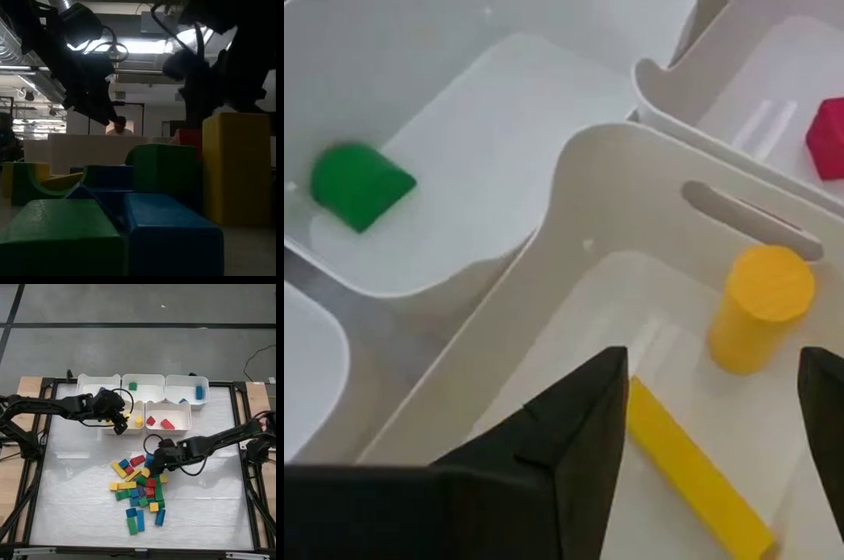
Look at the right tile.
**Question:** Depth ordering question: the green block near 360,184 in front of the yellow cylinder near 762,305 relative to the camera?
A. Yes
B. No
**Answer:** B.

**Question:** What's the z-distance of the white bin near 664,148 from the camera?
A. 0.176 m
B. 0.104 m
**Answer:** A.

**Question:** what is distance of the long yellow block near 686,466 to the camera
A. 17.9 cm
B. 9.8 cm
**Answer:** A.

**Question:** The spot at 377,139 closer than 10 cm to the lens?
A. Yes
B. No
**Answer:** B.

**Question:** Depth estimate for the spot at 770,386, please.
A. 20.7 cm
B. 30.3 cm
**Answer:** A.

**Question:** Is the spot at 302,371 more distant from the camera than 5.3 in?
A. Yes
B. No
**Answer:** A.

